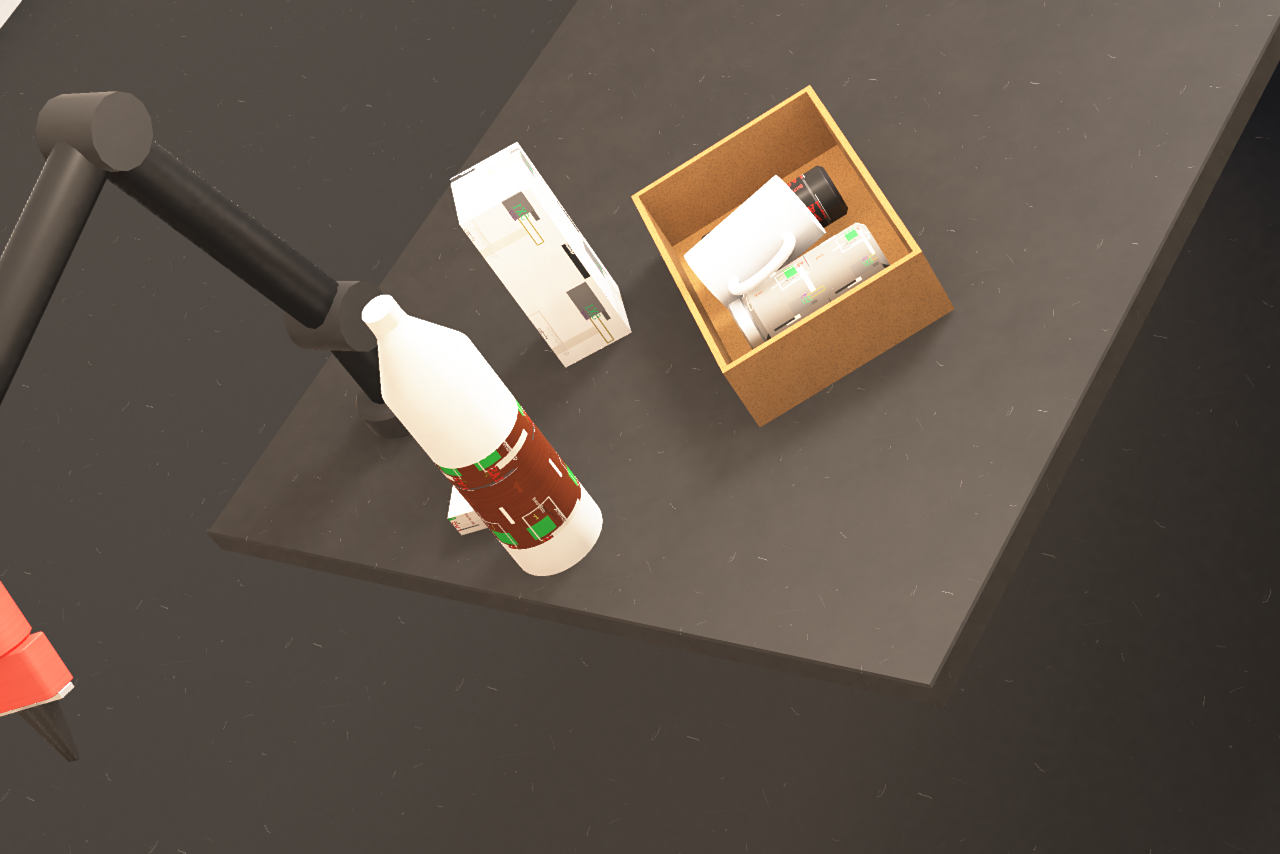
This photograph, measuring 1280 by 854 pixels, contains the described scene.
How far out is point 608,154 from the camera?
8.465 ft

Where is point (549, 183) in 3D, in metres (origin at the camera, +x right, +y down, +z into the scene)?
(-0.094, -0.254, 2.597)

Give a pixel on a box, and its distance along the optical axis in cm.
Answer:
(539, 255), 229.4 cm

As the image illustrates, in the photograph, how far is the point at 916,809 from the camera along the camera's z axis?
2.860 meters

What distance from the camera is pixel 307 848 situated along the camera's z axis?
329.0cm

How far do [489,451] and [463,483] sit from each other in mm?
45

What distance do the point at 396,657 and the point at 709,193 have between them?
1253mm

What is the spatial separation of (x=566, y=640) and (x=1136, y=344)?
83.9cm

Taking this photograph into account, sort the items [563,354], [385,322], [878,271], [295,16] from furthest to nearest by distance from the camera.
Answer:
[295,16] > [563,354] > [878,271] > [385,322]

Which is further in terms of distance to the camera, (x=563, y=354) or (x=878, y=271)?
(x=563, y=354)

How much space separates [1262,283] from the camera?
313.7 centimetres

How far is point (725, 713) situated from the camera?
309.5 cm

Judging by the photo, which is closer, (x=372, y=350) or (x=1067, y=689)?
(x=372, y=350)

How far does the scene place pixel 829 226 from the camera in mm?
2330

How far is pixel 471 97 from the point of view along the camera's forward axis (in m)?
4.299

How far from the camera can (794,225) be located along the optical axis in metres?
2.218

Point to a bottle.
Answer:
(482,440)

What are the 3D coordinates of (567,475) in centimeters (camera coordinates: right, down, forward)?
(-6.3, 4.2, 217.7)

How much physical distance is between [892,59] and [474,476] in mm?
658
